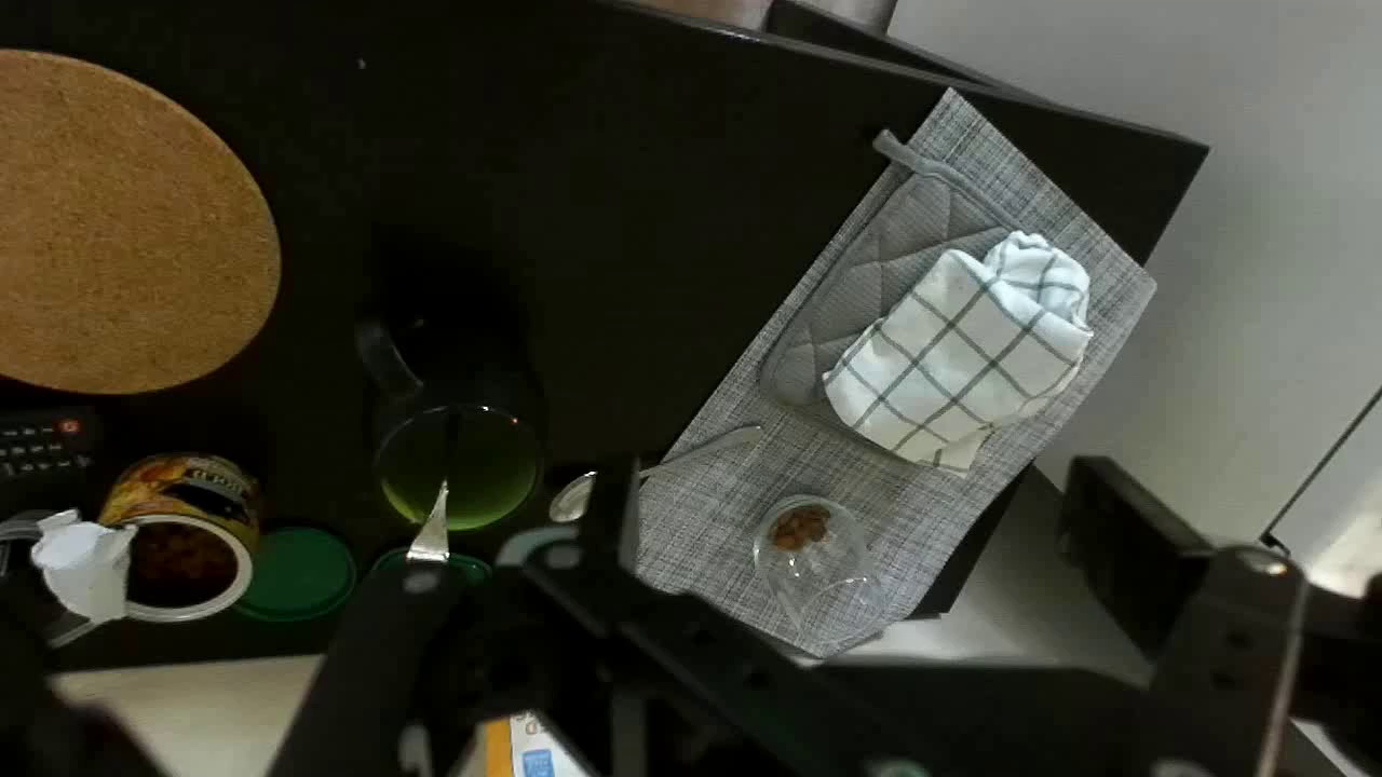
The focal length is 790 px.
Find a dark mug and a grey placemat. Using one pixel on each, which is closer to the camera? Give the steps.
Dark mug: pixel (458, 411), depth ≈ 41.2 cm
Grey placemat: pixel (913, 503), depth ≈ 71.7 cm
Compare the depths: 41.2 < 71.7
Answer: dark mug
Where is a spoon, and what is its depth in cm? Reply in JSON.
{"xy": [568, 494], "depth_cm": 58.9}
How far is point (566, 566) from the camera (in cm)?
11.2
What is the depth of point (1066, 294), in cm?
54.7
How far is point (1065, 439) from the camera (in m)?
0.786
